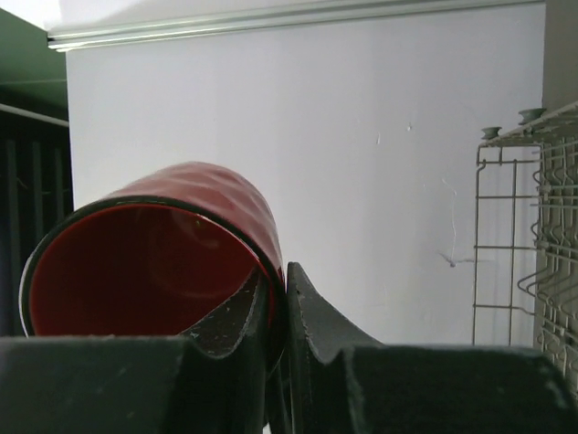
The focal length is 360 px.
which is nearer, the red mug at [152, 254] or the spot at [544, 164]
Closer: the red mug at [152, 254]
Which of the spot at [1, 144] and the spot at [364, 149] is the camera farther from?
The spot at [1, 144] is further.
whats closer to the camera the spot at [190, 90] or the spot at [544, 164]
I'd say the spot at [544, 164].
